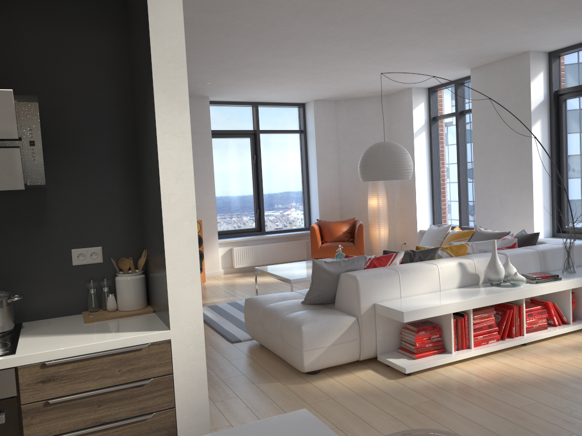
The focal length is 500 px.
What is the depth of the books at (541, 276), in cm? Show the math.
Edges: (523, 275), (559, 276)
Physical size ~ 32.2 cm
Size in pixels = sqrt((559 - 523)**2 + (276 - 275)**2) = 36 px
Depth = focal length * physical size / size in pixels = 500 * 32.2 / 36 = 447.2 cm
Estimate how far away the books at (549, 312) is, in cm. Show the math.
Edges: (532, 298), (557, 326)
Physical size ~ 34.2 cm
Size in pixels = sqrt((557 - 532)**2 + (326 - 298)**2) = 38 px
Depth = focal length * physical size / size in pixels = 500 * 34.2 / 38 = 450.0 cm
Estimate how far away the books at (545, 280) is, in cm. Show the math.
Edges: (526, 281), (560, 280)
Physical size ~ 31.1 cm
Size in pixels = sqrt((560 - 526)**2 + (281 - 280)**2) = 34 px
Depth = focal length * physical size / size in pixels = 500 * 31.1 / 34 = 457.4 cm
